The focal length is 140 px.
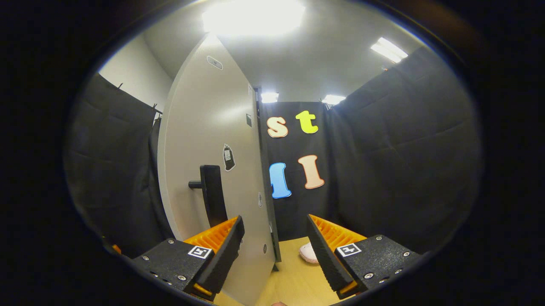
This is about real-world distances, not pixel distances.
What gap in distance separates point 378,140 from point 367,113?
0.269 m

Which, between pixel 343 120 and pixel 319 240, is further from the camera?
pixel 343 120

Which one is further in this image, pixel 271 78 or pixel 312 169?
pixel 271 78

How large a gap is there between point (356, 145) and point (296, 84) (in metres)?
2.148

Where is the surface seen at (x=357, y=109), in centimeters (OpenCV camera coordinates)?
(71.7, -45.5, 94.3)

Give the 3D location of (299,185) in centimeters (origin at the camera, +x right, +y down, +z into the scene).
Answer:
(20.2, 25.5, 101.7)

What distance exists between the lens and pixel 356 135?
957 millimetres

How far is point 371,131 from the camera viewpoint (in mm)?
822

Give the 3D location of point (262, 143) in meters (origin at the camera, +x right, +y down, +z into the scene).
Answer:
(-0.035, -0.051, 0.460)

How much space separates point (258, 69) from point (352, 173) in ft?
7.667

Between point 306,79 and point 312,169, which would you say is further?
point 306,79

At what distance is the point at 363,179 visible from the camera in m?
0.840

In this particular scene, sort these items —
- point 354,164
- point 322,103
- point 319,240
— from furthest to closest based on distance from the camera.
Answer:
point 322,103, point 354,164, point 319,240

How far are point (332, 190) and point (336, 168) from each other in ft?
0.715

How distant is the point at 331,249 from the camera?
0.071 metres

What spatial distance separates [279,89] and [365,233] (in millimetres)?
2995

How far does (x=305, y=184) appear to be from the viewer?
1024mm

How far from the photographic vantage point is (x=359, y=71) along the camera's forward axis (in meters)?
1.730

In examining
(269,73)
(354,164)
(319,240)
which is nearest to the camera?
(319,240)

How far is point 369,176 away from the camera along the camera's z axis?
79.6cm

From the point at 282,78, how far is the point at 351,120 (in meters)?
1.893

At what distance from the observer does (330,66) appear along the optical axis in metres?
1.784

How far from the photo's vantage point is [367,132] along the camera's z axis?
0.849 metres
